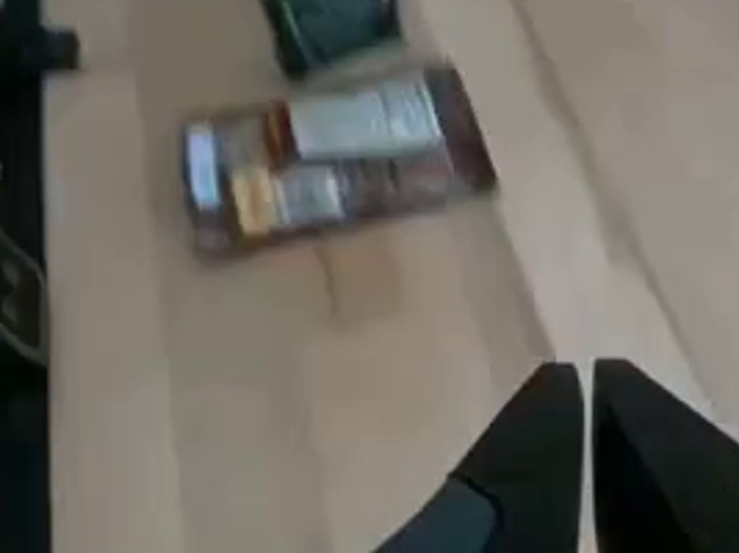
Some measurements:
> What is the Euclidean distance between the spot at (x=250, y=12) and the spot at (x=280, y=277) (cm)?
Approximately 16.1 centimeters.
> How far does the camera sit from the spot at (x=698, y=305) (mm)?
About 325 millimeters.
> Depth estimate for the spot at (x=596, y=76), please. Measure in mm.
That's 394 millimeters.
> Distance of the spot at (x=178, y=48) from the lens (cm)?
Estimated at 44.8 centimeters.
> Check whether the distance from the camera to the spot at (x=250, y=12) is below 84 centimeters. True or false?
True.
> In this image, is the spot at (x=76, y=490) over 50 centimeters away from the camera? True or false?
False.
